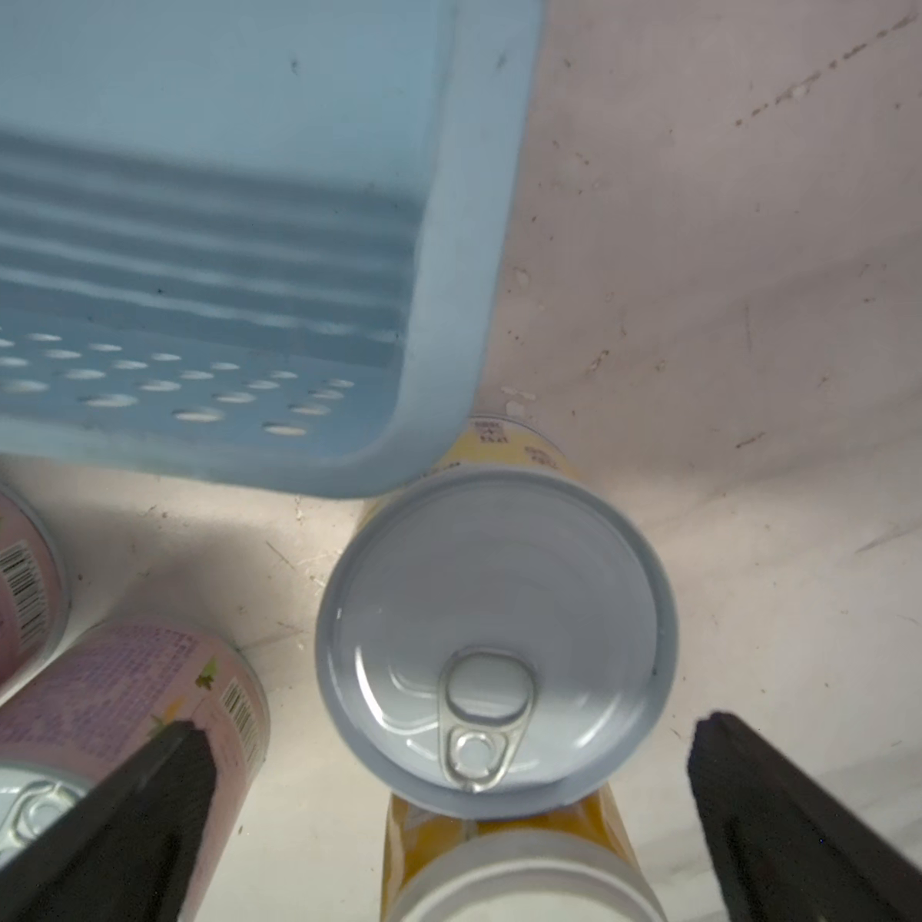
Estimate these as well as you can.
Input: The light blue basket at (99, 232) — how far ahead of the fingertips along the approach axis in m? Leave out the unit.
Output: 0.092
Input: Exercise: find the lateral displacement from the fingertips to the yellow can at (550, 866). Answer in m. Leave out the unit. Use signs: + is right.
Output: 0.022
Input: Is the light blue basket at (99, 232) on the left or right of the gripper as seen in the photo?
Output: left
Input: What is the depth value of the yellow can at (550, 866) in m? Leave out the unit.
Output: 0.111
